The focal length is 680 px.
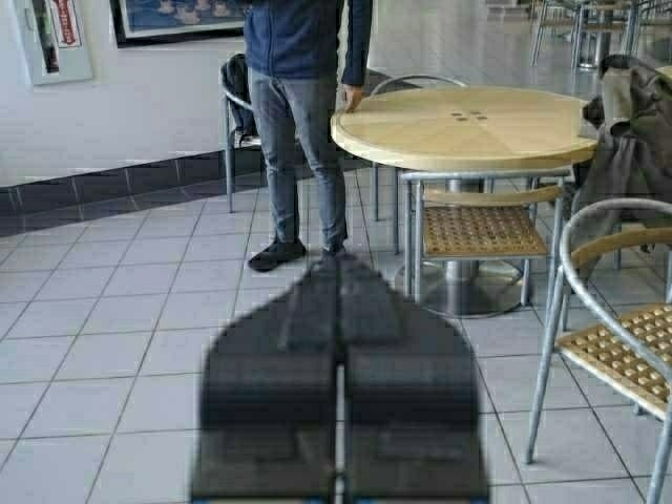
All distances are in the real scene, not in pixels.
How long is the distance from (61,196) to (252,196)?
0.93m

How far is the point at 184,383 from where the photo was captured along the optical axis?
2039 mm

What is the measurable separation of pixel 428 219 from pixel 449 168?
32.7 centimetres

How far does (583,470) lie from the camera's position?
65.49 inches

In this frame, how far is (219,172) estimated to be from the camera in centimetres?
357.6

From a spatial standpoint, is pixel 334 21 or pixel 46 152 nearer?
pixel 334 21

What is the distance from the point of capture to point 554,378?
198.4 cm

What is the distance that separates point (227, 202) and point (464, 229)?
156.6 centimetres

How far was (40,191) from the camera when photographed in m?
3.27

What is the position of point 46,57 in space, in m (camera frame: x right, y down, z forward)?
(-1.436, -0.802, 3.074)

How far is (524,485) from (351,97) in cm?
131.5

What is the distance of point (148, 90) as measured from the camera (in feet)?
10.80

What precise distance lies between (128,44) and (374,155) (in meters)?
1.78

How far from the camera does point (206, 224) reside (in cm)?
309.2

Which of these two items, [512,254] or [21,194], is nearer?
[512,254]

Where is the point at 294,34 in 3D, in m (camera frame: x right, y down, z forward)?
(-0.224, -0.652, 2.214)

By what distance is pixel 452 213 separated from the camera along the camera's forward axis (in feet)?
7.20

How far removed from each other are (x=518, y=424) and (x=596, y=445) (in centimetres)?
20.4

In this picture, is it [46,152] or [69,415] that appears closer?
[69,415]

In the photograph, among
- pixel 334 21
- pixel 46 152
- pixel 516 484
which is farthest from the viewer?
pixel 46 152

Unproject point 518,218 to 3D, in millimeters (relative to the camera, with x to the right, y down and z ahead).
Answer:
(489, -46, 2141)

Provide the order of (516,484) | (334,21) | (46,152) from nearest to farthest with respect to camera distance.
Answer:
(516,484) → (334,21) → (46,152)

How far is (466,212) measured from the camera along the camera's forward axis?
2191 millimetres
